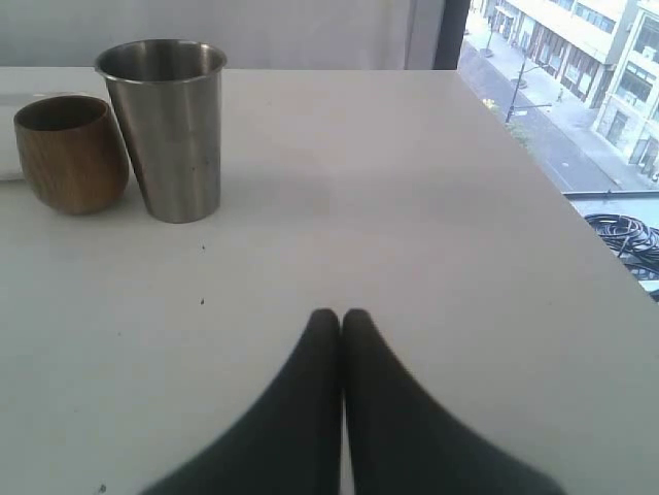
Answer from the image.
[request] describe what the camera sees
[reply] A pale tabletop with a couple of cups at the back left, dark gripper fingers at the bottom, and a street with buildings visible at the top right.
[request] Camera-to-tumbler near column 169, row 128 range?
[reply] 35.0 cm
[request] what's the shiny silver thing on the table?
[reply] It's a metal cup that widens toward the rim.
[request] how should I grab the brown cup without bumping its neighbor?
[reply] Come in from above and pinch its rim on the side away from the metal cup, then lift straight up.
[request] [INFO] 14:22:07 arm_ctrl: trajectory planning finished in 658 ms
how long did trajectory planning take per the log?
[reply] Trajectory planning took 658 ms.
